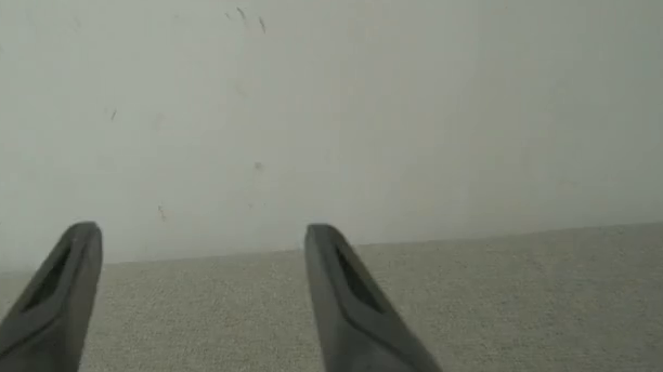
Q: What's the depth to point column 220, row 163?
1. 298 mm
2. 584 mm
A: 2. 584 mm
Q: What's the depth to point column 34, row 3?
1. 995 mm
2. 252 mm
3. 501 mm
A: 3. 501 mm
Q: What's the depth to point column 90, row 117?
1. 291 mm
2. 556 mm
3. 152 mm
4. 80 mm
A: 2. 556 mm
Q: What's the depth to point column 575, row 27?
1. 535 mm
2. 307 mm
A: 1. 535 mm
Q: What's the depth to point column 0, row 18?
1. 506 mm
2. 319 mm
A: 1. 506 mm
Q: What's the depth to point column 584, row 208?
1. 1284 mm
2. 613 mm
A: 2. 613 mm
